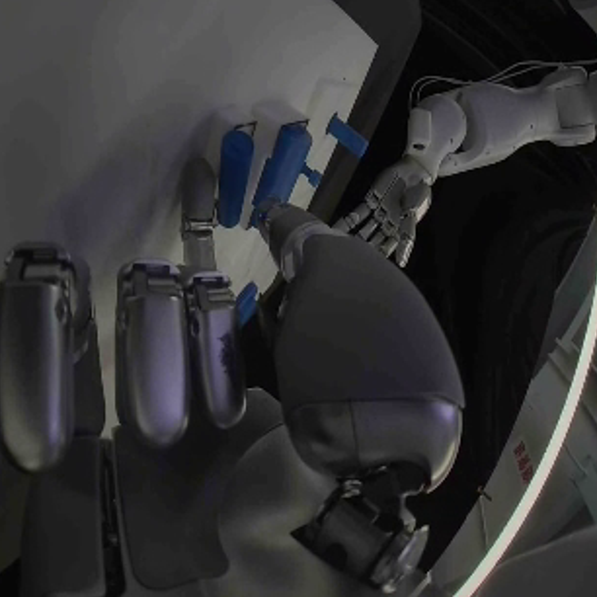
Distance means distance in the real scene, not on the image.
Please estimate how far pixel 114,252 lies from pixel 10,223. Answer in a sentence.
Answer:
Pixel 114,252 and pixel 10,223 are 54 millimeters apart.
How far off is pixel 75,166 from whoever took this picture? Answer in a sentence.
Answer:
From the lens, pixel 75,166 is about 61 millimeters away.
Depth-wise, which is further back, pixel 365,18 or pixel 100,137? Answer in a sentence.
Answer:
Depth comparison of pixel 365,18 and pixel 100,137: the farther is pixel 365,18.
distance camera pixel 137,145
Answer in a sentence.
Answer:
Pixel 137,145 appears at a camera distance of 80 millimeters.
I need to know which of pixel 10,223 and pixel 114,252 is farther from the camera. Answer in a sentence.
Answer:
Looking at pixel 10,223 and pixel 114,252, the one further back is pixel 114,252.
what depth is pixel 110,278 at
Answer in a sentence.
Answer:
Judging by eye, pixel 110,278 is 108 millimeters from the camera.
